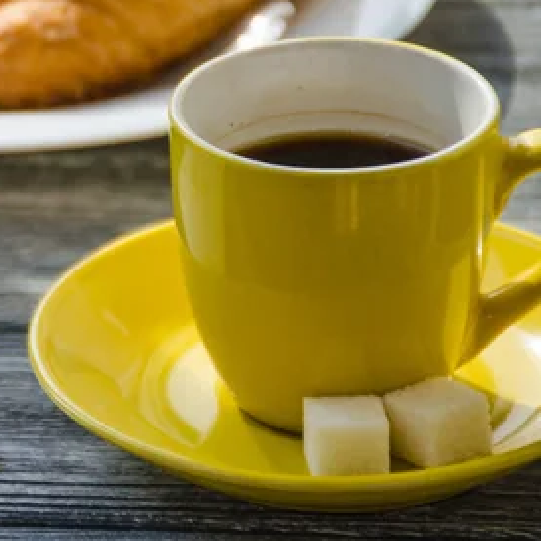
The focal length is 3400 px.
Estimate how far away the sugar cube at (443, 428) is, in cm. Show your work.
Endpoints: (386, 414), (490, 414)
Real span: about 2.1 cm
Span in pixels = 490 - 386 = 104 px
Distance from the camera = focal length * real span / span in pixels = 3400 * 2.1 / 104 = 68.7 cm
